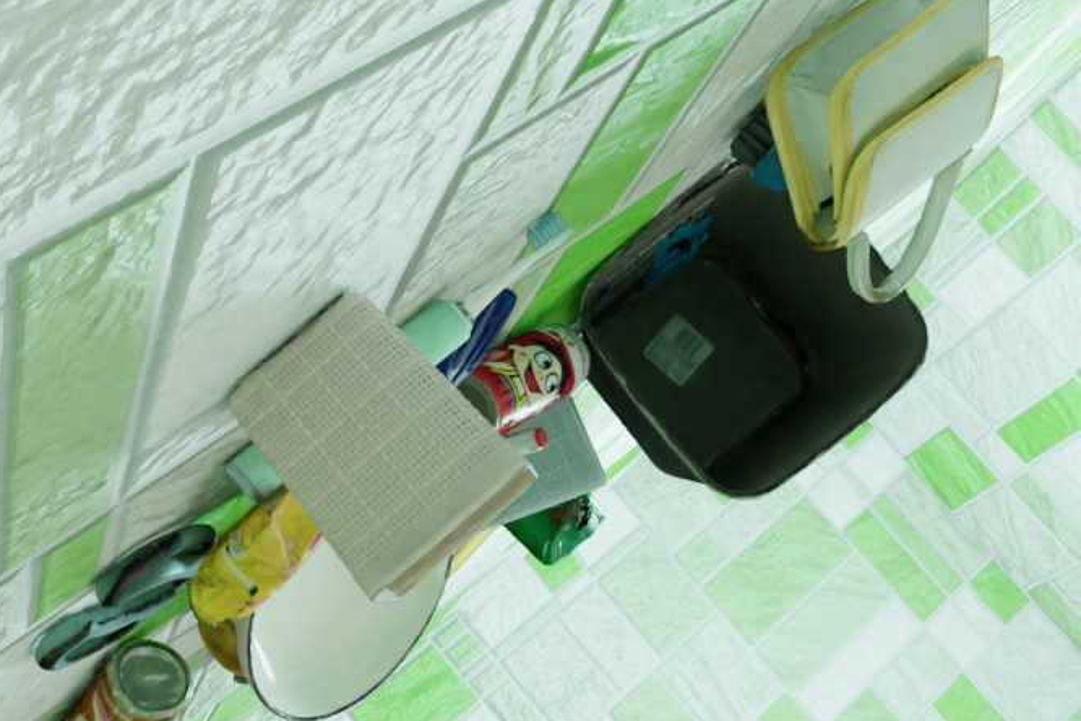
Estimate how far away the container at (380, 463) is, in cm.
67.0
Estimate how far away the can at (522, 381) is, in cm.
98.9
